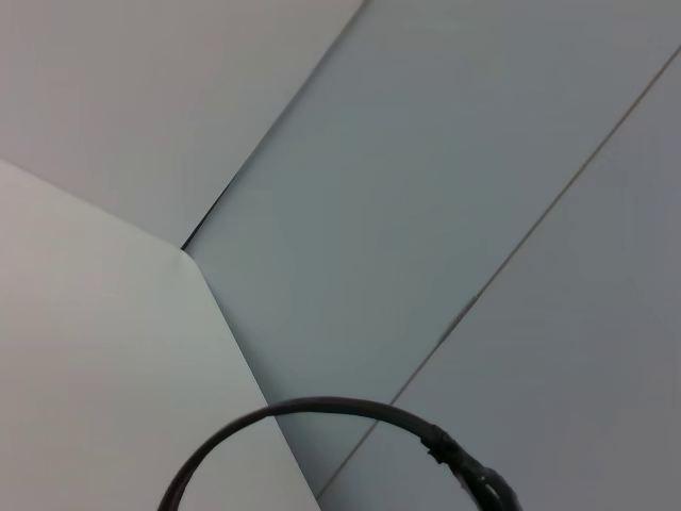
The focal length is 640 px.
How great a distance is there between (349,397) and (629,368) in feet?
0.758

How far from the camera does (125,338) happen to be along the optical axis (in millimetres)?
525

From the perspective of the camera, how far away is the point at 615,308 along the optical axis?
16.55 inches

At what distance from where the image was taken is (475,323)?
0.489 m

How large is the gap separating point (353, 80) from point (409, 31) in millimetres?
78

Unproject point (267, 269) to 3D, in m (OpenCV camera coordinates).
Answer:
(-0.086, 0.014, 0.691)

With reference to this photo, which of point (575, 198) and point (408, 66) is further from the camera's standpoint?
point (408, 66)

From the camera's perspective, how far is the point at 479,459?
0.446m

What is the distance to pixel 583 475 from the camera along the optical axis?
0.394 meters

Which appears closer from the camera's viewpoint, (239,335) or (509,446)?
(509,446)

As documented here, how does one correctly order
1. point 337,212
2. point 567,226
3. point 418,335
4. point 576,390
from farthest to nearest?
point 337,212
point 418,335
point 567,226
point 576,390

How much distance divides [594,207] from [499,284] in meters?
0.087

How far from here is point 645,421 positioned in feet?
1.253

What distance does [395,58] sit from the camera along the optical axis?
677mm

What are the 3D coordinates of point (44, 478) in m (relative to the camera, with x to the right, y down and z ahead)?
(-0.160, 0.117, 0.342)

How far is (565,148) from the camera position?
0.492m

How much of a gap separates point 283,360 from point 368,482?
16.1cm
